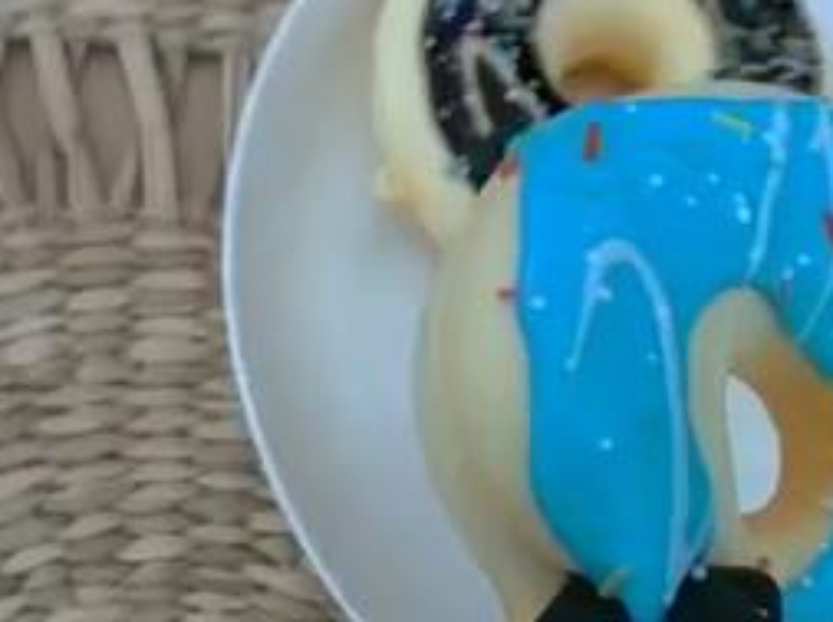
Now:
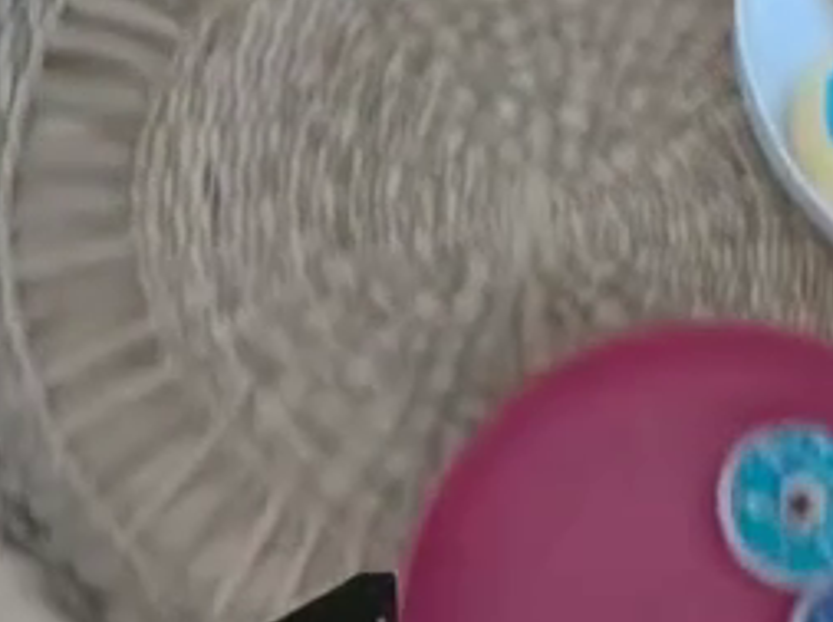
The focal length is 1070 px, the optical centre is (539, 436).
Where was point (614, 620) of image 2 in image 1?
out of view
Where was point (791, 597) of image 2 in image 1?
out of view
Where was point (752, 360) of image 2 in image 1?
out of view
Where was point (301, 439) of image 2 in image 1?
out of view
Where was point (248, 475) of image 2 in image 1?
out of view
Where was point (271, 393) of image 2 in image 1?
out of view
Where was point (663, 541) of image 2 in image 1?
out of view
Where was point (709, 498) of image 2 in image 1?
out of view
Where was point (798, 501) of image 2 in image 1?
out of view
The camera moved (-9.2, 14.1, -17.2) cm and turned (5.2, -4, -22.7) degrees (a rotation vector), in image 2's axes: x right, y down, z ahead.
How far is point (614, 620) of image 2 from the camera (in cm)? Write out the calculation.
Same point in image 1: out of view, so can't triangulate
Estimated depth ≈ 32.0 cm
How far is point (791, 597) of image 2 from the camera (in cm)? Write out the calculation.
Same point in image 1: out of view, so can't triangulate
Estimated depth ≈ 33.4 cm
